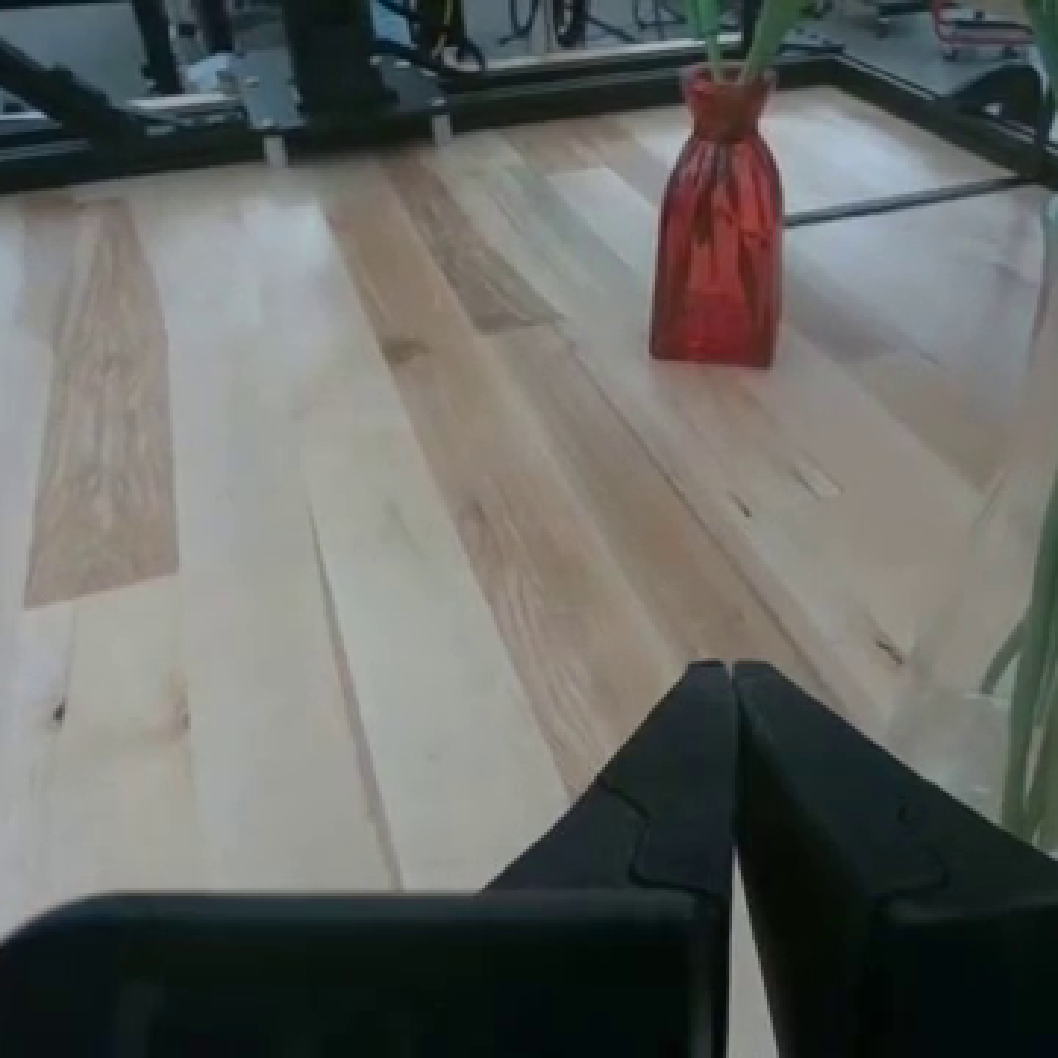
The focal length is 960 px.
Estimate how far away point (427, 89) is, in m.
0.634
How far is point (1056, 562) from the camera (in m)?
0.194
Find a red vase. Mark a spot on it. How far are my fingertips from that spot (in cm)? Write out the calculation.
Where the fingertips would meet: pixel (731, 697), depth ≈ 10.9 cm
Red vase: pixel (724, 204), depth ≈ 36.0 cm
Forward = object depth − fingertip depth = 36.0 − 10.9 = 25.1 cm
Right of the fingertips ≈ 2.2 cm
Down from the fingertips ≈ -14.3 cm
Distance = √(forward² + right² + down²) = √(25.1² + 2.2² + (-14.3)²) = 29.0 cm
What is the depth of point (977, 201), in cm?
54.7
